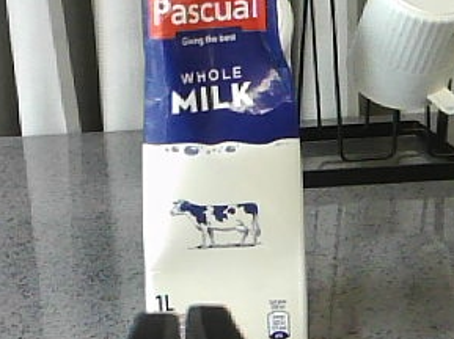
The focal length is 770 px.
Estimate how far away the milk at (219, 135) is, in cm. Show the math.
True span ~ 6.5 cm
Opposite edges: (144, 137), (297, 133)
Span in the image = sqrt((297 - 144)**2 + (137 - 133)**2) = 153 px
Distance = focal length * true span / span in the image = 770 * 6.5 / 153 = 32.7 cm
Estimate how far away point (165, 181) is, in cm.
32.7
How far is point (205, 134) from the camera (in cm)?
32.0
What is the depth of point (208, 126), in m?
0.32
